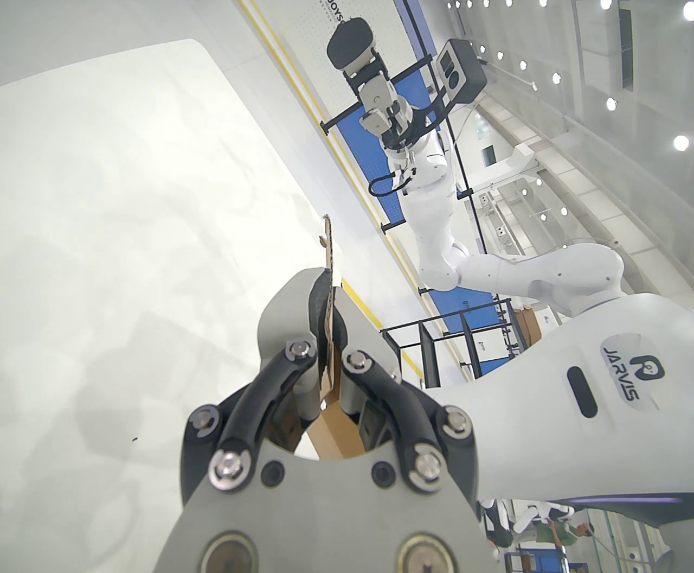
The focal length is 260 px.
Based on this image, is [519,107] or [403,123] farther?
[519,107]

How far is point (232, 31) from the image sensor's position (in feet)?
5.878

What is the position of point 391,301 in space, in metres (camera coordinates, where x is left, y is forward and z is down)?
(-0.704, 3.055, 0.126)

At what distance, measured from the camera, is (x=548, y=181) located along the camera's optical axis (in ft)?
15.125

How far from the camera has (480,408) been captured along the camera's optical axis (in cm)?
46.4

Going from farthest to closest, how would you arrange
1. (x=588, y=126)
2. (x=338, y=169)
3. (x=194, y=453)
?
1. (x=588, y=126)
2. (x=338, y=169)
3. (x=194, y=453)

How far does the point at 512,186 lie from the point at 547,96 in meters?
1.607

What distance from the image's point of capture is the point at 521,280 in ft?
1.750

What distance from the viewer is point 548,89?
13.661 feet

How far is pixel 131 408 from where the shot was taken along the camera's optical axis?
234 mm

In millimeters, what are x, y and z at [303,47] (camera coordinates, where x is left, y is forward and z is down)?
(257, 2288, -2255)

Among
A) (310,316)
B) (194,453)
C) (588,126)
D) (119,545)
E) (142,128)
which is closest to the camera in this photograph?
(194,453)

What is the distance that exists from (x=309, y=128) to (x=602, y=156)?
461.5 centimetres

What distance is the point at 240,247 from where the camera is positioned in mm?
425

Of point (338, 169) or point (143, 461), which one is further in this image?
point (338, 169)

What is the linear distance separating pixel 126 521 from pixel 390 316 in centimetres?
281.2

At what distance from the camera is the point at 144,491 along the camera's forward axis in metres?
0.220

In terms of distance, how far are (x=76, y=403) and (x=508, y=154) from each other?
678.7cm

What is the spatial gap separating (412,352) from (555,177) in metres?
4.297

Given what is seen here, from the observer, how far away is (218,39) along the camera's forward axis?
1601 millimetres

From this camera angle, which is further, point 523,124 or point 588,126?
point 523,124

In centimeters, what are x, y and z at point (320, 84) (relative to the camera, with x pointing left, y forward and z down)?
(10.9, 250.9, -205.9)

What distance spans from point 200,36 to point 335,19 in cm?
132.2
